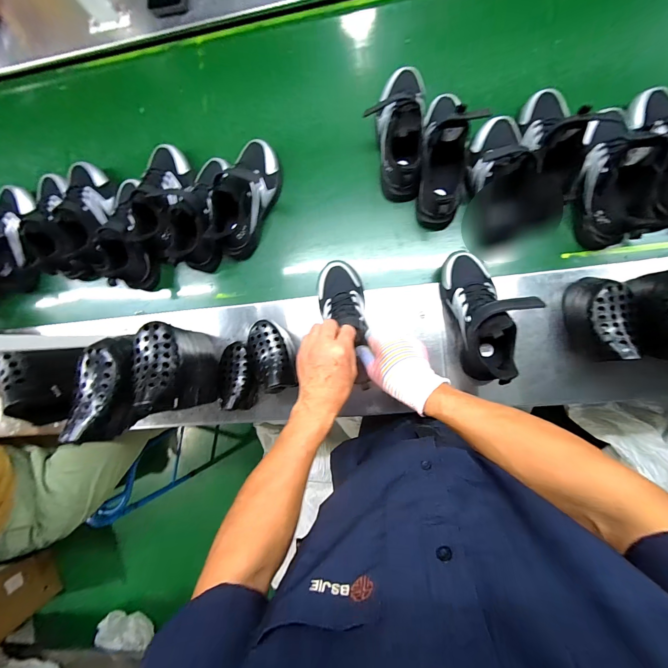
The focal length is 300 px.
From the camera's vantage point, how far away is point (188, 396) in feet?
1.606

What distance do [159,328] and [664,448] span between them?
1.186m

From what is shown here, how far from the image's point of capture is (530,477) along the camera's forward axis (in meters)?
0.306

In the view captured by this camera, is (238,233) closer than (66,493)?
Yes

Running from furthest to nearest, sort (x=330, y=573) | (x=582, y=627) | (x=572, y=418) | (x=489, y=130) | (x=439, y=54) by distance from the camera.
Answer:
(x=572, y=418) > (x=439, y=54) > (x=489, y=130) > (x=330, y=573) > (x=582, y=627)

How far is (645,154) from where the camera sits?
450mm

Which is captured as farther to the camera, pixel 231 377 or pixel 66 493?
pixel 66 493

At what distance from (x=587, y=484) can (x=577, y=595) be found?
0.119m

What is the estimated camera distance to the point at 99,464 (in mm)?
788

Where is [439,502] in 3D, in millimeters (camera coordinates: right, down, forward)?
(100, 160, 288)

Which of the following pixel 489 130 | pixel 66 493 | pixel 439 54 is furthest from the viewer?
pixel 66 493

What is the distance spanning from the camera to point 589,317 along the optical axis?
0.467 metres

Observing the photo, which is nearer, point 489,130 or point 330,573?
point 330,573

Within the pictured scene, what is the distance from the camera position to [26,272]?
0.683 meters

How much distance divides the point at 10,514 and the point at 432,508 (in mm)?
1013

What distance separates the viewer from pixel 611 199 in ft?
1.603

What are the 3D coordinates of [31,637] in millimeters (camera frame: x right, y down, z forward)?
(-1457, 1462, 1468)

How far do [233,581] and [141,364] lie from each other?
12.30 inches

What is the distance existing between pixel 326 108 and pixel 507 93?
34.1 centimetres

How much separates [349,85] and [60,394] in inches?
29.53

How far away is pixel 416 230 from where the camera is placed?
59.1cm

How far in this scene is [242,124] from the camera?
0.628 metres

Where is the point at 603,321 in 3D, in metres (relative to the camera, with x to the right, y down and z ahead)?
(0.399, -0.018, 0.451)
